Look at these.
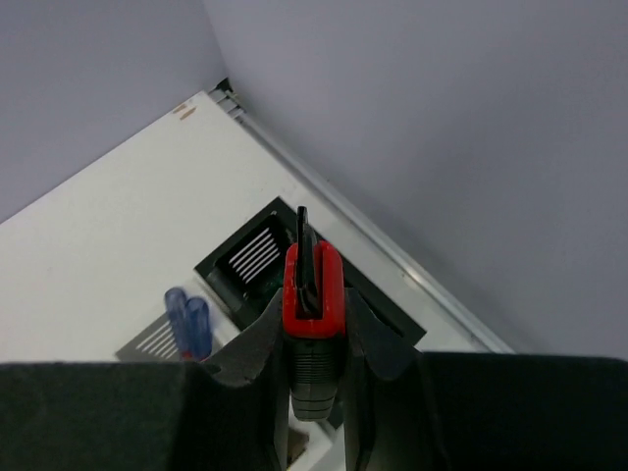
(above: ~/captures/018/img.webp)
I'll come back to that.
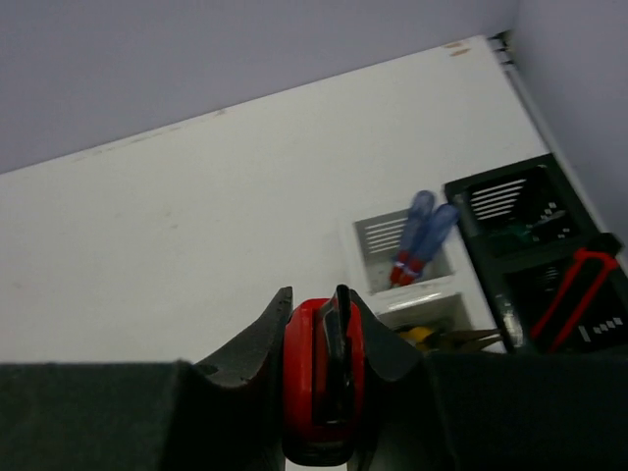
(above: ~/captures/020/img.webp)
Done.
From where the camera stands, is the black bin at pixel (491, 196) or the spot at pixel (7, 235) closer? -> The black bin at pixel (491, 196).
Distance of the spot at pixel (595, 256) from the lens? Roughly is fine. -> 30 cm.
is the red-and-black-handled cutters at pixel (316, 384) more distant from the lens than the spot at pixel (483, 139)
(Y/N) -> N.
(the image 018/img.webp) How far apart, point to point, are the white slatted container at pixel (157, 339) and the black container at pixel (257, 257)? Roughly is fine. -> 12 cm.
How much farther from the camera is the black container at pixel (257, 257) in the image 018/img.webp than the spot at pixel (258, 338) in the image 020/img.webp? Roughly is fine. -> 31 cm.
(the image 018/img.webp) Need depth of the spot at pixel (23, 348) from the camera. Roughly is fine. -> 46 cm.
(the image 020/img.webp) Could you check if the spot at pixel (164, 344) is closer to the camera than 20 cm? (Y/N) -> N.
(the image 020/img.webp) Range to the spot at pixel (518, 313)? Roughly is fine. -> 31 cm.
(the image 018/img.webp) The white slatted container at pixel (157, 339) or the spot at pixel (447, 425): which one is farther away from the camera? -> The white slatted container at pixel (157, 339).
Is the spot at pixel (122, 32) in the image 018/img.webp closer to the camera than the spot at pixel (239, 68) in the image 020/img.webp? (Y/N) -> Y.
